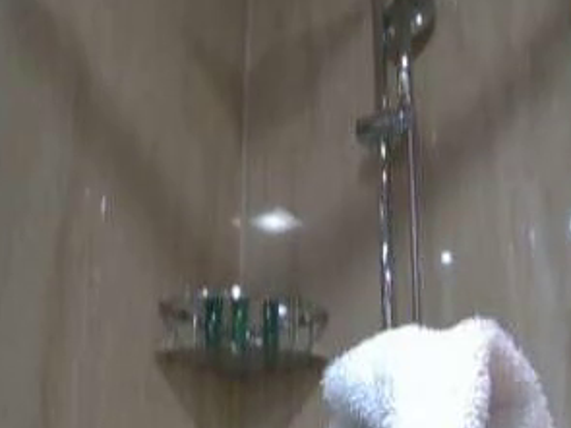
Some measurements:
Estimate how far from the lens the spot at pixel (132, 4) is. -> Approx. 127.9 centimetres
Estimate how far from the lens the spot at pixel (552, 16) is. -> Approx. 106.4 centimetres
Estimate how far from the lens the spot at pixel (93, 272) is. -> Approx. 110.7 centimetres
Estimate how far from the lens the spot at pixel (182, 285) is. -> Approx. 125.5 centimetres
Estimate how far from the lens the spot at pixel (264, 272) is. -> Approx. 134.6 centimetres
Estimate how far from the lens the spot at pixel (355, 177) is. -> Approx. 125.4 centimetres
